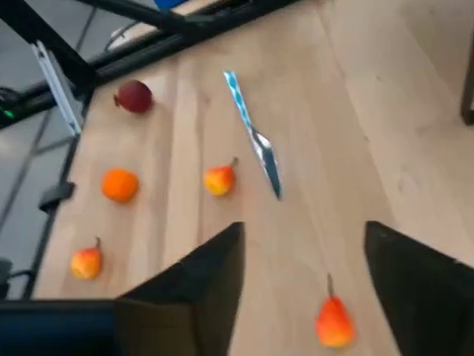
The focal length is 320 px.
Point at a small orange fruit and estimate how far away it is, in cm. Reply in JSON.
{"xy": [333, 318], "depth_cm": 22.8}
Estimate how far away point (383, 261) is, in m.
0.090
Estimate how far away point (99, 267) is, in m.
0.352
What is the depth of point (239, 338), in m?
0.265
